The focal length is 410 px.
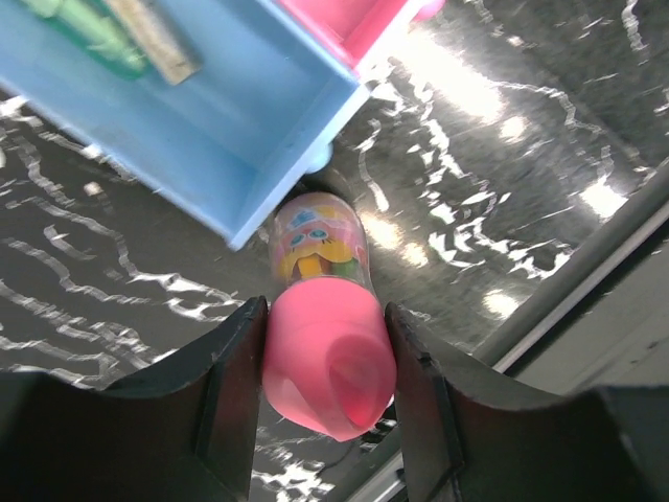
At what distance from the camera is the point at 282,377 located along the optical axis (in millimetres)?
116

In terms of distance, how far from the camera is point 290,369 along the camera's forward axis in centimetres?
11.5

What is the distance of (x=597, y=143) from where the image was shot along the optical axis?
0.726 feet

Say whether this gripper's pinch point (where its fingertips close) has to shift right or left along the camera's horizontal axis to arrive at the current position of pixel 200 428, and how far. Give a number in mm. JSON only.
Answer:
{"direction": "left", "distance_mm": 21}

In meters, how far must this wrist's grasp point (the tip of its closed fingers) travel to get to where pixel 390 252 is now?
0.10

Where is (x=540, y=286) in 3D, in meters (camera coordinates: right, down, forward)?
(0.133, 0.020, 0.264)

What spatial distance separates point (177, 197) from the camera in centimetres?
14.6

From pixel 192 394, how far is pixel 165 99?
17.4 centimetres

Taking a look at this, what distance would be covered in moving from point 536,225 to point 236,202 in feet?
0.58

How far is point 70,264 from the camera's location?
9.26 inches

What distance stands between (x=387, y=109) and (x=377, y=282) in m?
0.10

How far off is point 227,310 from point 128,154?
0.13 meters

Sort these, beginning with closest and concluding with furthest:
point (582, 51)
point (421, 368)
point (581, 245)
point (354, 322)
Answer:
point (421, 368), point (354, 322), point (582, 51), point (581, 245)

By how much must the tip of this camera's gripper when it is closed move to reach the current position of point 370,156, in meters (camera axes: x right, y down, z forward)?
(0.020, -0.072, 0.068)

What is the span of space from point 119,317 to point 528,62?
10.75 inches

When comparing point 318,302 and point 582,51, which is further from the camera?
point 582,51

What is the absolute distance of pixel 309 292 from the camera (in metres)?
0.13

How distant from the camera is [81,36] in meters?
0.17

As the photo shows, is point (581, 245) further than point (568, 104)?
Yes

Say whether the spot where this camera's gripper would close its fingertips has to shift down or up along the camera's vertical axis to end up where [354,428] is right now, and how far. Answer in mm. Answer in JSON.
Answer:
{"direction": "down", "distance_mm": 30}

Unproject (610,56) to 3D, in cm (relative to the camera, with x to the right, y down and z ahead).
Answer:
(13.7, -9.9, 20.1)

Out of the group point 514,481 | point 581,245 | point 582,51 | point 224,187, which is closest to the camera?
point 514,481

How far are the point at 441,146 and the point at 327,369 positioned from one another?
148mm

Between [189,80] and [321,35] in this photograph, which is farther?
[189,80]

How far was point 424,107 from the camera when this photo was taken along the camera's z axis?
0.678 ft

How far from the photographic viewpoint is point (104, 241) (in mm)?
230

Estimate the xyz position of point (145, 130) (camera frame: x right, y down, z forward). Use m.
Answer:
(-0.077, -0.050, 0.163)
